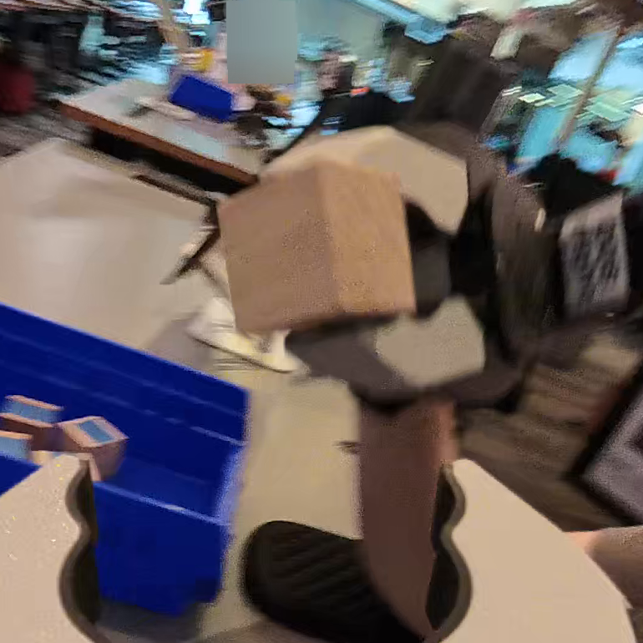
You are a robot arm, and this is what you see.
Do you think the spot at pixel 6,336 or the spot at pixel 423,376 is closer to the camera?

spot at pixel 423,376

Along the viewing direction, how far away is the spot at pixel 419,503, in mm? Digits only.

416

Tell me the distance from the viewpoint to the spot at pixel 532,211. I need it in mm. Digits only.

300

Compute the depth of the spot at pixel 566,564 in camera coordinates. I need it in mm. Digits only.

95

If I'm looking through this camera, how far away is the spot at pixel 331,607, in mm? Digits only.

488

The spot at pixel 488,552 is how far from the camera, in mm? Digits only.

96

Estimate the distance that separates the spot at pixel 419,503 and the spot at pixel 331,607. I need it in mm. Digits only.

140

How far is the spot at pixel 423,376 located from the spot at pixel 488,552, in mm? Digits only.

139

